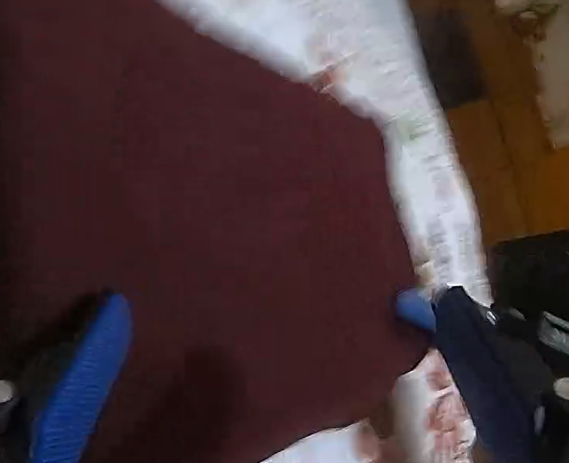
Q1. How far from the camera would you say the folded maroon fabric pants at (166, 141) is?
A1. 7.2 inches

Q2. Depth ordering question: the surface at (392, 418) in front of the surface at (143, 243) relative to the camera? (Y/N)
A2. N

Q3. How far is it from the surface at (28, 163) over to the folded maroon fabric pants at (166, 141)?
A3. 2.5 inches

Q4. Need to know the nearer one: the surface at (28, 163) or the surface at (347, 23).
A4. the surface at (28, 163)

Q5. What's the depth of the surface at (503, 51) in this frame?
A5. 72.4 inches

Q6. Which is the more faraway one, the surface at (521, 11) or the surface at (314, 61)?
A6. the surface at (521, 11)

